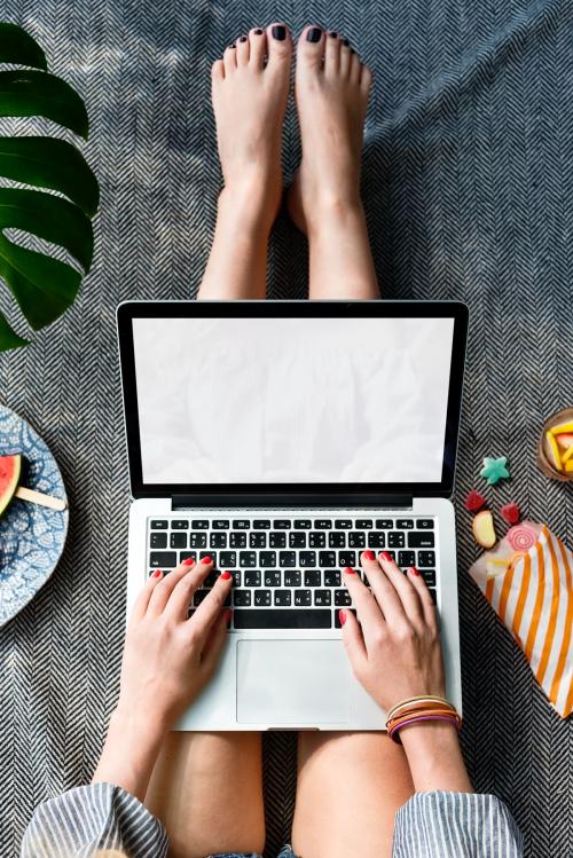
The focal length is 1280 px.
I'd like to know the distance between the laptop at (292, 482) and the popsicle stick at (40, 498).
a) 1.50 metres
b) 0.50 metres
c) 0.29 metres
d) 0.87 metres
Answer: c
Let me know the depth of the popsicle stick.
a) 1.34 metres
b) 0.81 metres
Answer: a
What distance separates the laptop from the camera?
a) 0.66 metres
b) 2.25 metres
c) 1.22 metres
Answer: c
